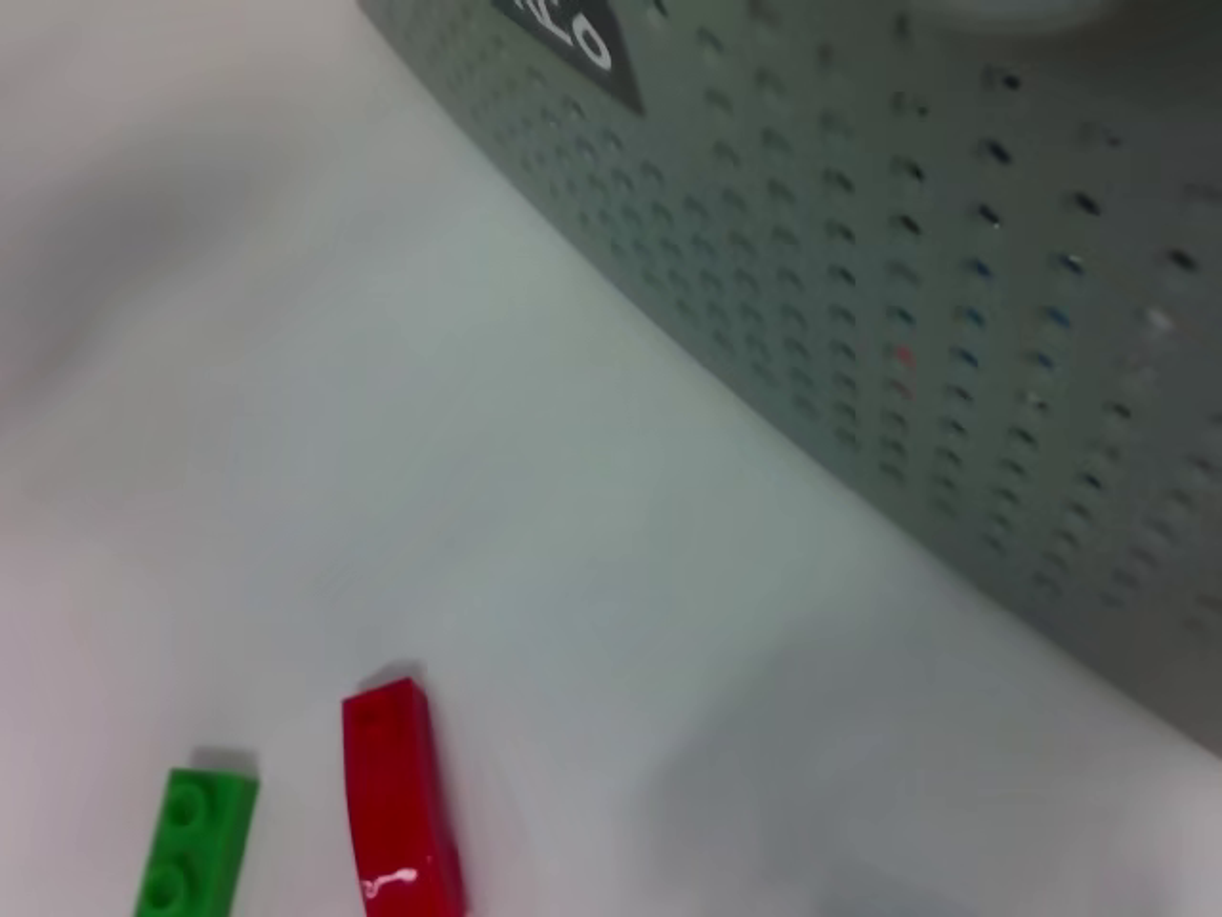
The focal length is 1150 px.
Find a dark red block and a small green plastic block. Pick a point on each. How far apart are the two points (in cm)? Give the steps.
Dark red block: at (409, 870), depth ≈ 21.7 cm
Small green plastic block: at (193, 868), depth ≈ 22.9 cm
Difference across the image ≈ 4.5 cm
Depth difference = 22.9 − 21.7 = 1.2 cm
Total distance = √(difference across the image² + depth difference²) = √(4.5² + 1.2²) = 4.7 cm
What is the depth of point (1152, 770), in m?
0.208
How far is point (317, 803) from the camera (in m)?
0.239
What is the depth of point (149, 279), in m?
0.306
